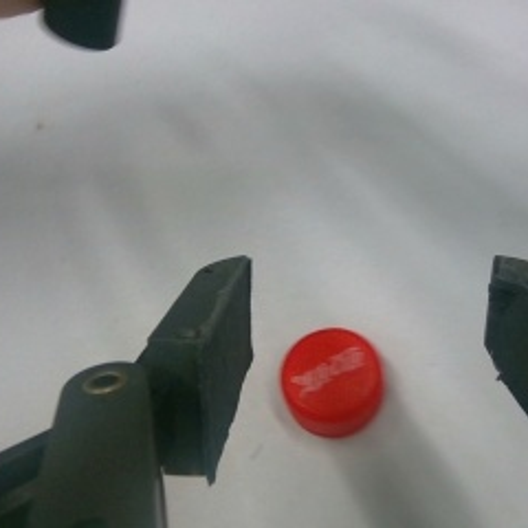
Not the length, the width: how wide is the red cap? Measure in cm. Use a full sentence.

The true width of the red cap is 2.9 cm.

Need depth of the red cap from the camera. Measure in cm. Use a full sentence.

The distance between the lens and the red cap is 13.3 cm.

